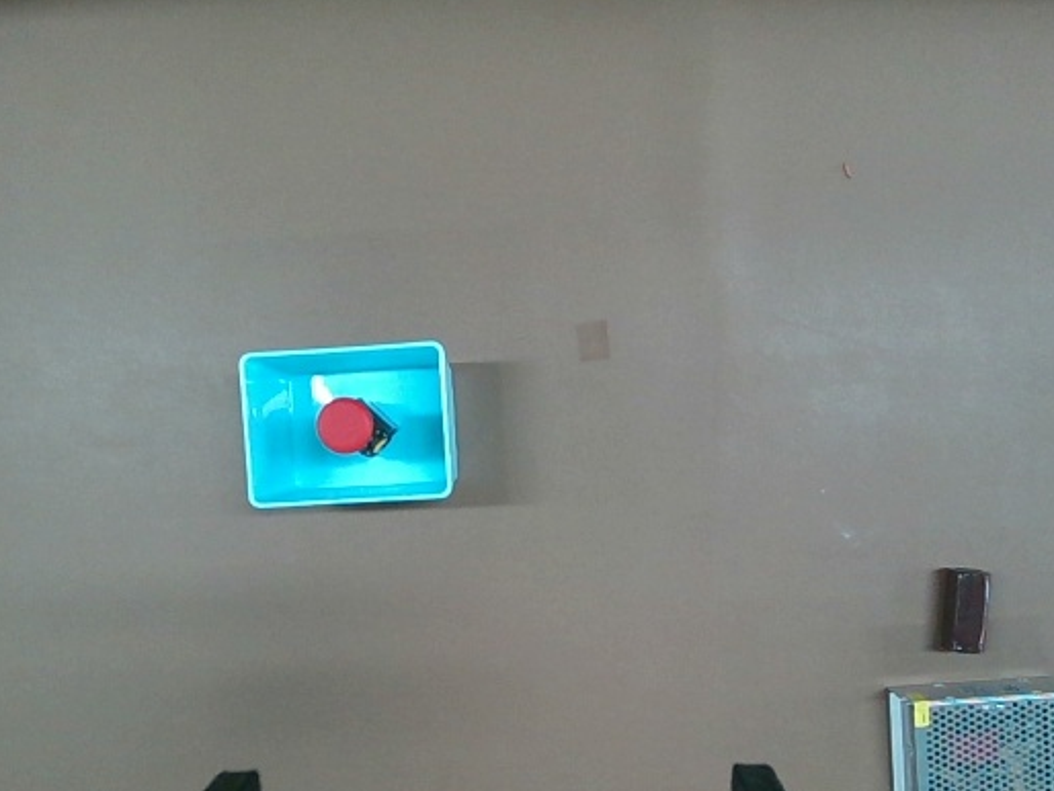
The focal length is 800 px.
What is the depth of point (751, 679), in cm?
61.8
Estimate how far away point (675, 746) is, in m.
0.622
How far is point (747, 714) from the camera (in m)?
0.619
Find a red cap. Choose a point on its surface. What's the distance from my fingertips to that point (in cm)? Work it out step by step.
Where the fingertips would meet: at (502, 786), depth ≈ 16.4 cm
Red cap: at (347, 425), depth ≈ 53.9 cm
Forward = object depth − fingertip depth = 53.9 − 16.4 = 37.5 cm
Right of the fingertips ≈ -12.8 cm
Down from the fingertips ≈ -10.4 cm
Distance = √(forward² + right² + down²) = √(37.5² + (-12.8)² + (-10.4)²) = 41.0 cm
